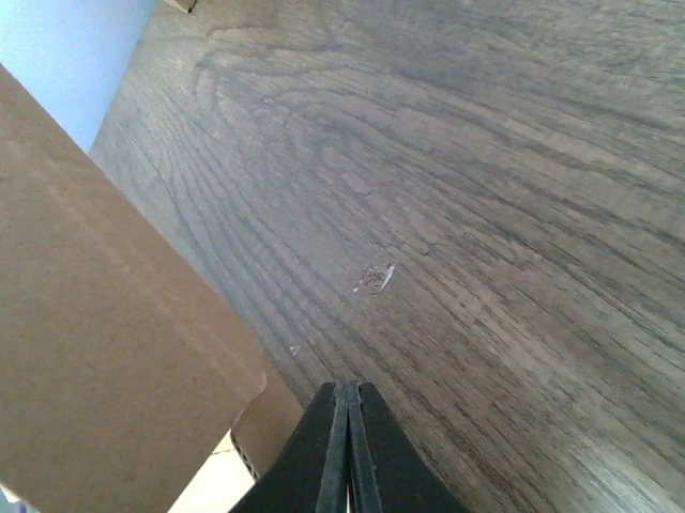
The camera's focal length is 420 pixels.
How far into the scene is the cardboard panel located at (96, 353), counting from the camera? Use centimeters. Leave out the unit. 6.3
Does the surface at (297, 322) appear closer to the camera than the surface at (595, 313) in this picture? No
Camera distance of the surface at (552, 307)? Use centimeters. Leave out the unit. 13.1
